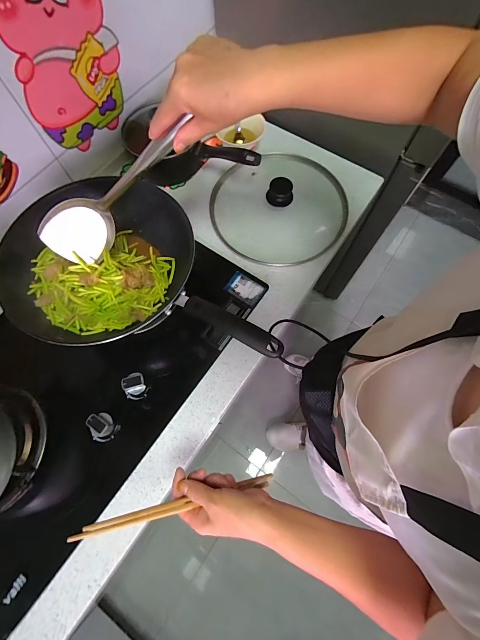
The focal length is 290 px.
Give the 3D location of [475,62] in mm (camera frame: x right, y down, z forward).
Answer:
(205, -224, 255)

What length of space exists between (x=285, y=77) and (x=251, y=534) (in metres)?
0.475

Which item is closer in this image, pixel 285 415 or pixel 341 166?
pixel 341 166

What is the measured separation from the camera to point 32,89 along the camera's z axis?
21.08 inches

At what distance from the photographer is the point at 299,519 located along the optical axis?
0.337 meters

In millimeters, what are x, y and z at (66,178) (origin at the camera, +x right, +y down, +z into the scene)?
(-402, -327, 677)

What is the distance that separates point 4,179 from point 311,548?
2.614ft

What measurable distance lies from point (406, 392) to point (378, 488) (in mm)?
86

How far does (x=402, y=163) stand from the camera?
0.726 m

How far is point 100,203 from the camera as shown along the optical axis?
0.454 m

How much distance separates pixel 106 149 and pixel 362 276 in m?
1.288

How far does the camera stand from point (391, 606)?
0.965 feet

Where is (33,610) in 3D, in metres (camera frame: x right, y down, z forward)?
(-0.331, 0.466, 0.471)

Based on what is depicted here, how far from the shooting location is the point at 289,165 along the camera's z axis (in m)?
0.747

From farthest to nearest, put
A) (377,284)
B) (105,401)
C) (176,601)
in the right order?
(377,284), (176,601), (105,401)

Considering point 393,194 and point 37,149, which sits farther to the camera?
point 393,194

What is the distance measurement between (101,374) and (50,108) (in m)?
0.600

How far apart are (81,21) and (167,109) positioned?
18.09 inches

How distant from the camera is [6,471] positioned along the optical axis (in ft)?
1.604

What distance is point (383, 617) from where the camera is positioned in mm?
291

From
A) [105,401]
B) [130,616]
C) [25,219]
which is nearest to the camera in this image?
[25,219]

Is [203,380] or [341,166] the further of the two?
[341,166]

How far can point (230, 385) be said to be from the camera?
58.0 centimetres
